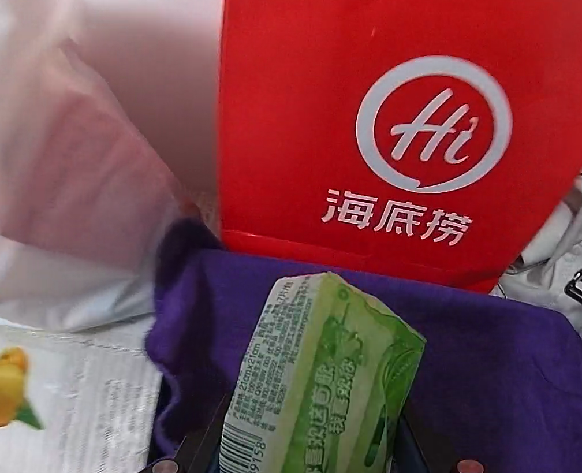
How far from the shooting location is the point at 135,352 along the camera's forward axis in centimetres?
22.3

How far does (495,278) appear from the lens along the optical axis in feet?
0.829

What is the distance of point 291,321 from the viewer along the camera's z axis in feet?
0.257

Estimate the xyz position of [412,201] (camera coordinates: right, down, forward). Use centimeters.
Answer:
(7.3, -2.3, 20.7)

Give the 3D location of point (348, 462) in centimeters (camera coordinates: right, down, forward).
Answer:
(1.3, 5.3, 7.2)

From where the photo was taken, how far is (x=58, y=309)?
0.190 meters

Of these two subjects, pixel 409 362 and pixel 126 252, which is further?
pixel 126 252

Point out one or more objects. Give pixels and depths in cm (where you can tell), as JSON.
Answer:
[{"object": "green tissue pack", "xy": [317, 418], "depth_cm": 7.0}, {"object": "purple cloth", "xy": [496, 372], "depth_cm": 24.3}, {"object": "fruit-print sheet", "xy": [34, 429], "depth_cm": 16.9}, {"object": "red paper bag", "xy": [409, 100], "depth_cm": 16.2}, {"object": "white plastic bag", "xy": [5, 141]}]

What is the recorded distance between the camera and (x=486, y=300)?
0.838ft

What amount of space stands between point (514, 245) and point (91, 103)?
0.282 m

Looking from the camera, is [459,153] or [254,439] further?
[459,153]

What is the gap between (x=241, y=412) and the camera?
0.240ft

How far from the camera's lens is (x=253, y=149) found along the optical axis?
0.194 metres

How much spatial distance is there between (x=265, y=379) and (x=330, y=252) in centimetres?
17.6

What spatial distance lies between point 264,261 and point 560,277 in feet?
0.850

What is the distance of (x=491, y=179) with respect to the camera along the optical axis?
18.7 centimetres

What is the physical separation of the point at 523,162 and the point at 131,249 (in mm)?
242

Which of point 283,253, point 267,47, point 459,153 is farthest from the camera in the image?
point 283,253
